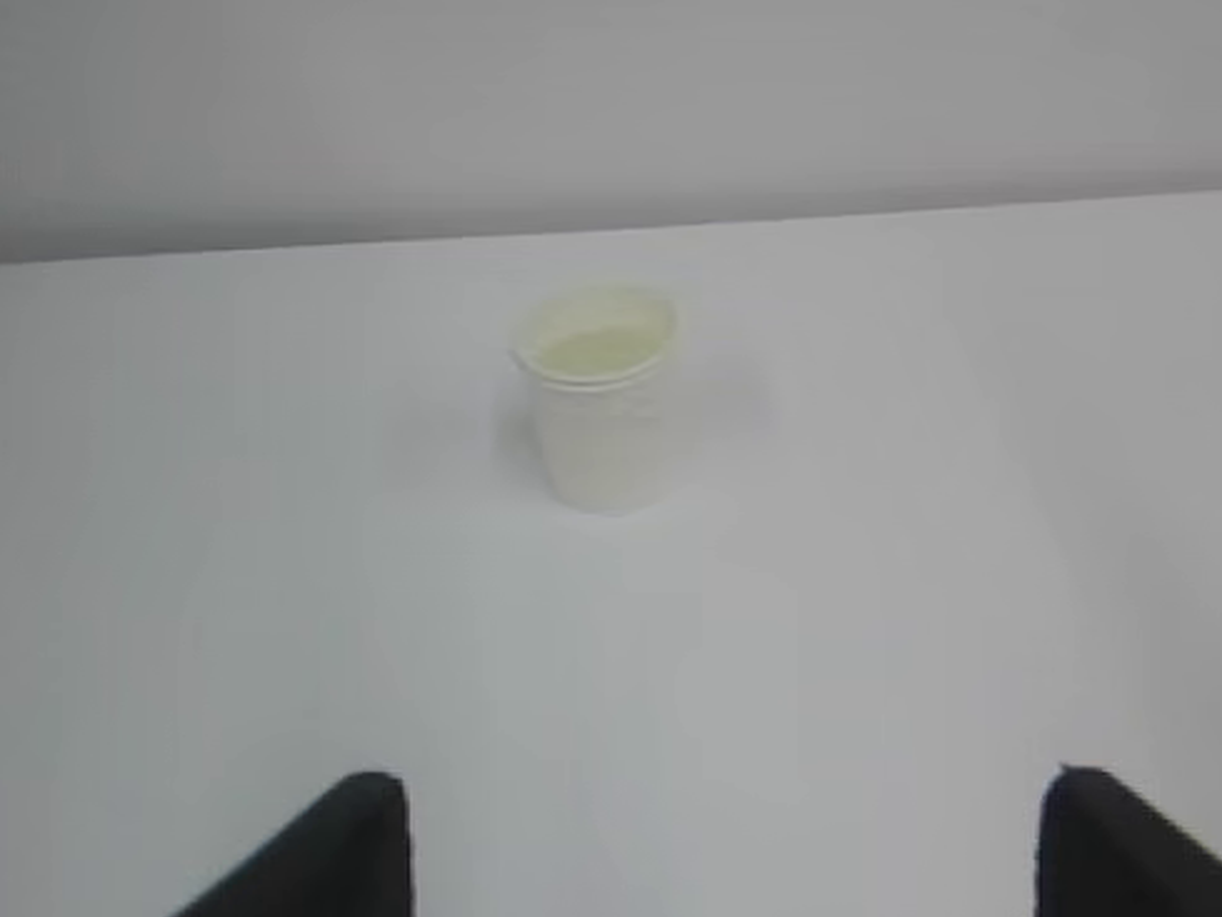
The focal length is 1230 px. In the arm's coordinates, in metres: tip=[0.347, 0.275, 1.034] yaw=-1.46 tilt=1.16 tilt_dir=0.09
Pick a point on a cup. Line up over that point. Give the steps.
Cup: pixel (601, 398)
Where the gripper would land: below the picture
Gap right in the picture ≈ -0.038 m
Gap up in the picture ≈ 0.328 m
Picture right, in the arm's axes = (cos(yaw), sin(yaw)) = (cos(-1.46), sin(-1.46)) = (0.111, -0.994)
Picture up, in the arm's axes = (-sin(yaw), cos(yaw)) = (0.994, 0.111)
Move = gap right × picture right + gap up × picture up = -0.038 × (0.111, -0.994) + 0.328 × (0.994, 0.111) = (0.322, 0.074) m
Goal = tip + move = (0.347, 0.275) + (0.322, 0.074) = (0.669, 0.349) m
Distance to move = √(0.322² + 0.074²) = 0.330 m
Already lined up (within 0.02 m)? 0.330 ≥ 0.02, so no
